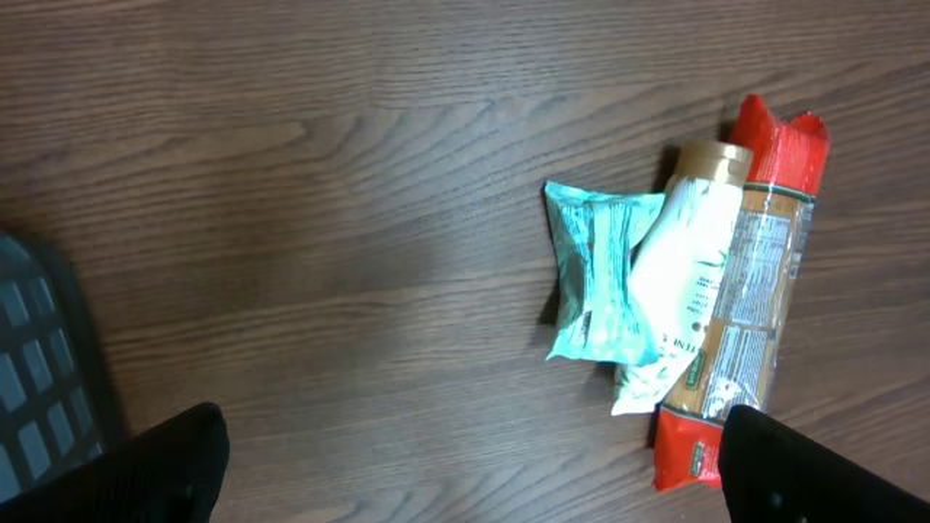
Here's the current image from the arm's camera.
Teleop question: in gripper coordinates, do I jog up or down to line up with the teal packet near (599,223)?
down
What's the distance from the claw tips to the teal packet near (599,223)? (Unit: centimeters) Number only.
25.2
